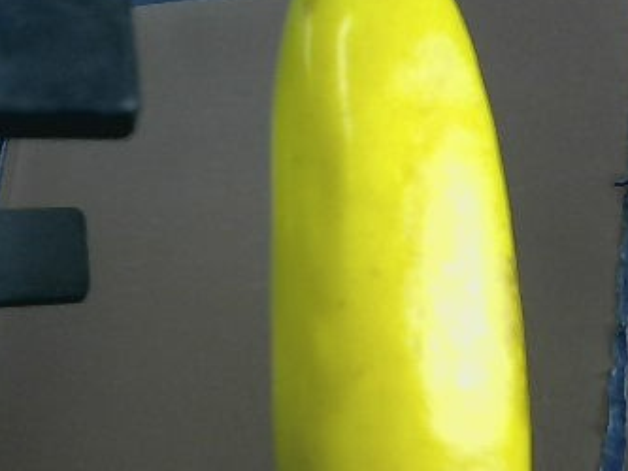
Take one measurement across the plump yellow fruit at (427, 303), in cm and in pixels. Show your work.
Actual size: about 3.3 cm
Edges: (273, 307), (518, 301)
Size in pixels = sqrt((518 - 273)^2 + (307 - 301)^2) = 245 px
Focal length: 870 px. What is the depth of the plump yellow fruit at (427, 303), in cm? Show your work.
Distance from the camera = focal length * actual size / size in pixels = 870 * 3.3 / 245 = 11.7 cm
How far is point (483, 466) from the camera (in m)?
0.11
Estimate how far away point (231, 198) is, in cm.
47.4
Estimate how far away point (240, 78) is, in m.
0.48
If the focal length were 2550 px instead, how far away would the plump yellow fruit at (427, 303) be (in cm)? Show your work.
Distance from the camera = focal length * actual size / size in pixels = 2550 * 3.3 / 245 = 34.3 cm
